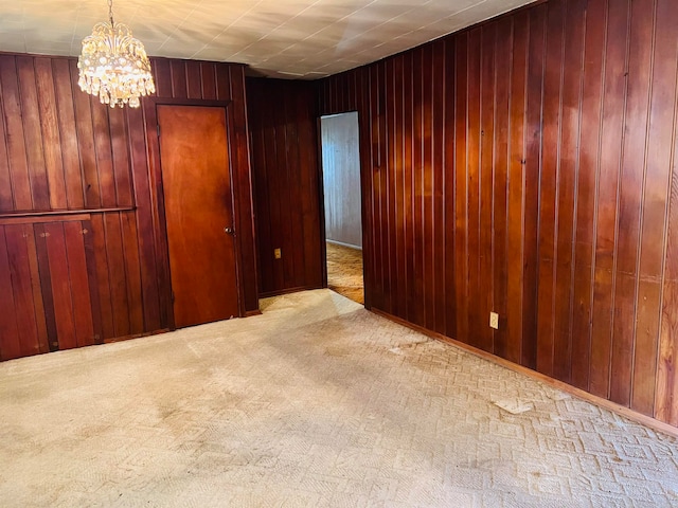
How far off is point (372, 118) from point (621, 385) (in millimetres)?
2936

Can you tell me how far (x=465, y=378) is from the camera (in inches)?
128

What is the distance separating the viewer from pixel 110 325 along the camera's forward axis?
13.7ft

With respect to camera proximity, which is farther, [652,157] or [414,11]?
[414,11]

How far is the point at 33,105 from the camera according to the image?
3.74 metres

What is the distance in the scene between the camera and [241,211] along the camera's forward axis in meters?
4.60

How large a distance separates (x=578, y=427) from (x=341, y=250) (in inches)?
243

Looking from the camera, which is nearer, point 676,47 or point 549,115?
point 676,47

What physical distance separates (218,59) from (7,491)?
134 inches

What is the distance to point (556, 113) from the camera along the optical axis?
2.88 metres

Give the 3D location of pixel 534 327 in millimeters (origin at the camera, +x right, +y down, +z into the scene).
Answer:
(1265, 476, 3191)

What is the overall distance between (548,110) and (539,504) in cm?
213

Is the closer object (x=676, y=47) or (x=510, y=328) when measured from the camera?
(x=676, y=47)

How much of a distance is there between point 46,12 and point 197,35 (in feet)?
3.03

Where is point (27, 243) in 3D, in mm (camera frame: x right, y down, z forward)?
(-2417, -78, 3820)

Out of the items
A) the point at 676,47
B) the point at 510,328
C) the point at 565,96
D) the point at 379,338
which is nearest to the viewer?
the point at 676,47

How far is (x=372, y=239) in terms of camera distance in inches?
187

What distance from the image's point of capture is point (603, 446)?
2424 mm

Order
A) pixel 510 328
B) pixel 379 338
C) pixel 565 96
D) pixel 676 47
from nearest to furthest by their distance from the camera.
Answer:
pixel 676 47, pixel 565 96, pixel 510 328, pixel 379 338

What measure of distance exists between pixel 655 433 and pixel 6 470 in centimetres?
322

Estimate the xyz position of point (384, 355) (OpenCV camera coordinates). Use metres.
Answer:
(0.34, 0.76, 3.70)

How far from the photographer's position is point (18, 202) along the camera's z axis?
3.78 m

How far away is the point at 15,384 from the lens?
337 cm
